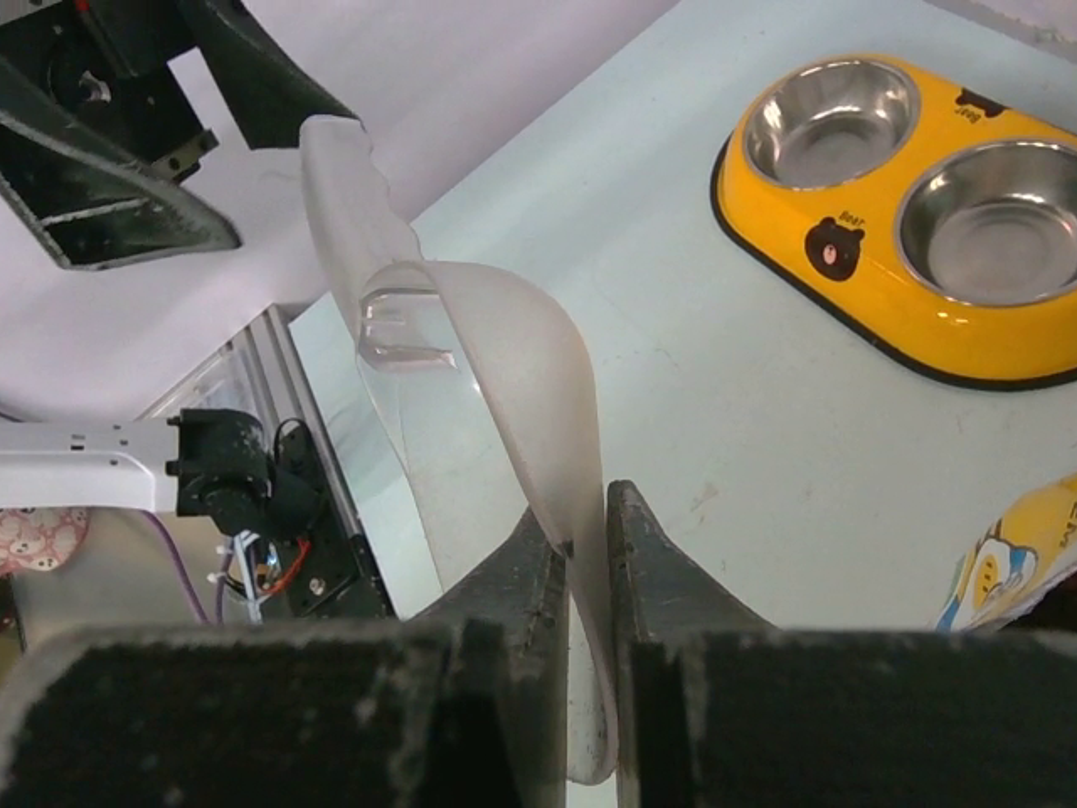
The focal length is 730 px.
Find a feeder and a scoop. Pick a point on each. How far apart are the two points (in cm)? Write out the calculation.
Feeder: at (1052, 345), depth ~ 45.7 cm
Scoop: at (505, 379), depth ~ 13.2 cm
Offset in the image plane ~ 31.0 cm
Depth offset = 45.7 - 13.2 = 32.5 cm
Distance = sqrt(offset in the image plane**2 + depth offset**2) = sqrt(31.0**2 + 32.5**2) = 44.9 cm
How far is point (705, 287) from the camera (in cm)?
62.0
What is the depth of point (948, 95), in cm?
54.8
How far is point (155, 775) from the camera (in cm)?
3.0
